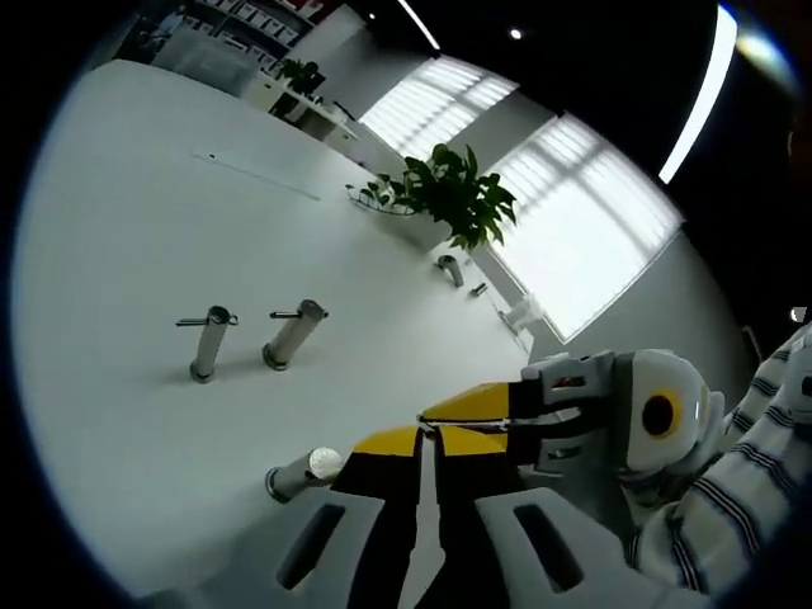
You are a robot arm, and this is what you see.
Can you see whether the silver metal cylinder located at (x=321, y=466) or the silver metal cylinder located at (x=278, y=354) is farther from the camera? silver metal cylinder located at (x=278, y=354)
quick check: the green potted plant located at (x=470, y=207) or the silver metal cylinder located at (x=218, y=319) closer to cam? silver metal cylinder
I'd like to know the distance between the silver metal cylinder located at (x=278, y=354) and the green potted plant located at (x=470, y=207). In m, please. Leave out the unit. 0.705
